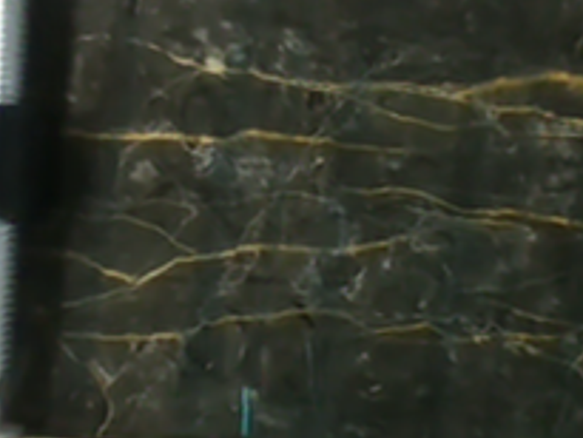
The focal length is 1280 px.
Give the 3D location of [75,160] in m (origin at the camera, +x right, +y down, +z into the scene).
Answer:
(-0.072, -0.020, 0.428)

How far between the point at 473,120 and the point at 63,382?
16.1 cm

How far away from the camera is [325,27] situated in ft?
1.40

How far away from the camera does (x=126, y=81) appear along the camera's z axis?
0.43 m

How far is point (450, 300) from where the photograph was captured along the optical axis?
42.3 cm

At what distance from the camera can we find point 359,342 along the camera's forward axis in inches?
16.71

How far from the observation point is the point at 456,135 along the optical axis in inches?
16.67

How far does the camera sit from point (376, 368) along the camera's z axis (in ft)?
1.39

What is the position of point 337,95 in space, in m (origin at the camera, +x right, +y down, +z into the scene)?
(0.015, -0.041, 0.425)

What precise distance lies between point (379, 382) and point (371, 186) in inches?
2.55

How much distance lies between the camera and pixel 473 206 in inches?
16.66

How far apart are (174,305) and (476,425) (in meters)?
0.11

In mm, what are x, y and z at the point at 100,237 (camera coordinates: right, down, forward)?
(-64, 6, 427)

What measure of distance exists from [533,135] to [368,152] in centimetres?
5.4

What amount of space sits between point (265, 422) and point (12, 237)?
0.337 feet

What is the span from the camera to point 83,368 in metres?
0.43

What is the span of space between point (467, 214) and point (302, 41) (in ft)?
0.26

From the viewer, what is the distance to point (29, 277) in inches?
16.84
